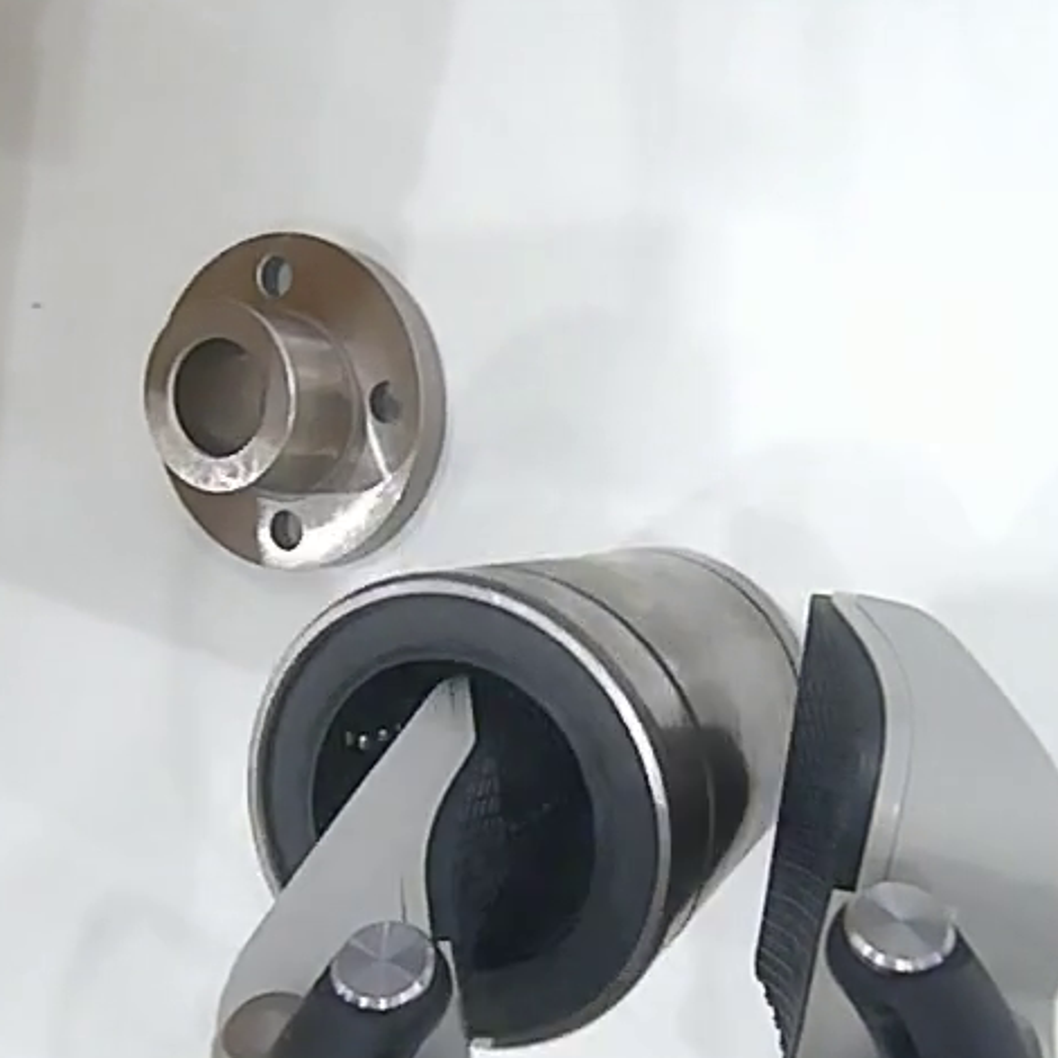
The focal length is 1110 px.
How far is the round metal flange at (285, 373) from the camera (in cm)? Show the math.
Real size ~ 5.6 cm
Opposite edges: (235, 246), (359, 556)
Size in the image = sqrt((359 - 235)**2 + (556 - 246)**2) = 334 px
Distance from the camera = focal length * real size / size in the image = 1110 * 5.6 / 334 = 18.6 cm
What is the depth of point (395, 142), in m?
0.181
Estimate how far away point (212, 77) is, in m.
0.191
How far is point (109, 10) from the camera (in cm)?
19.7
